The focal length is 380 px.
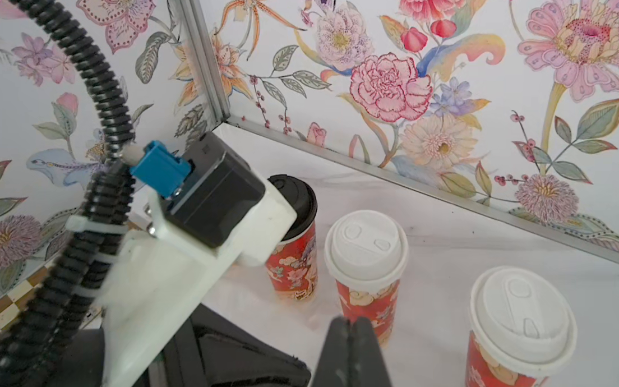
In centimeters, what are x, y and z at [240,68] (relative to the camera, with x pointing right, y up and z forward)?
(-15.2, 26.6, 83.6)

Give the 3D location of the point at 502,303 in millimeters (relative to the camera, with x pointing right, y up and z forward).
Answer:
(173, -89, 337)

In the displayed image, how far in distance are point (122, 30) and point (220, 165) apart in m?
0.706

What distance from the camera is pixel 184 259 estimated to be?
149 millimetres

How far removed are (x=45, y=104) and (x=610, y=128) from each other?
87.5 centimetres

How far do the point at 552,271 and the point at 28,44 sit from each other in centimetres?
85.8

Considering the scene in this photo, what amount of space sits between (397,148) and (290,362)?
22.07 inches

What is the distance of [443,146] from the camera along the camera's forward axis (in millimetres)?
650

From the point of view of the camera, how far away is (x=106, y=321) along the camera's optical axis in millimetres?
163

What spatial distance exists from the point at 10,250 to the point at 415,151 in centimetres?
71.6

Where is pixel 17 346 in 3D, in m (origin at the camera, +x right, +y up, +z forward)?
(-0.083, -0.039, 0.126)

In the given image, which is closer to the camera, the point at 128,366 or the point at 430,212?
the point at 128,366

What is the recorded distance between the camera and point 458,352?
0.494 meters

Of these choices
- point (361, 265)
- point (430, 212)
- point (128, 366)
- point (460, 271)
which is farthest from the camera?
point (430, 212)

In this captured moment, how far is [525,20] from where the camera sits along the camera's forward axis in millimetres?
453

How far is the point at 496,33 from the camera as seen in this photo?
48.5 centimetres

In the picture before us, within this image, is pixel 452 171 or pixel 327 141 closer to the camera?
pixel 452 171

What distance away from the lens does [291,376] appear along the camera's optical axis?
0.205m

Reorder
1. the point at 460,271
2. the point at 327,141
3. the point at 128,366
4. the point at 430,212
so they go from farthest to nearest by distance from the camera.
the point at 327,141 > the point at 430,212 > the point at 460,271 > the point at 128,366

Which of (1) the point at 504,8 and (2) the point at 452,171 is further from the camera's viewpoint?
(2) the point at 452,171

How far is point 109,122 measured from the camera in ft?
0.436

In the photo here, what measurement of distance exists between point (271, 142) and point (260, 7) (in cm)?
26.8

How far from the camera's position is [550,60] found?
46.5cm
